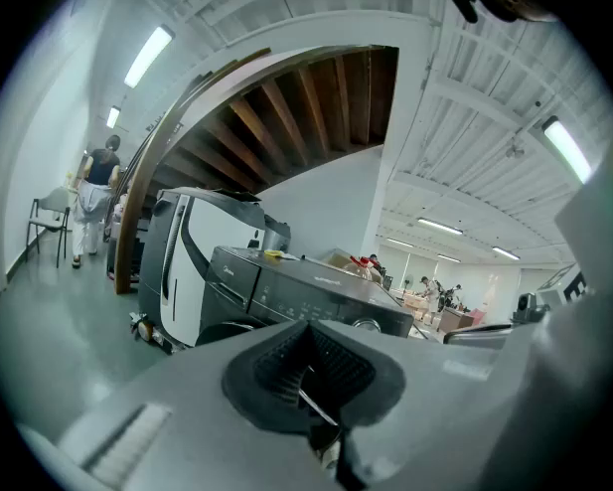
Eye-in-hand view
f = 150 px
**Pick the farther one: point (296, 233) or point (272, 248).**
Point (296, 233)

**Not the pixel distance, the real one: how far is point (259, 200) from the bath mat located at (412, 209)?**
I'd need a view that shows the bath mat, and this one doesn't.

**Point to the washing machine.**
(305, 294)

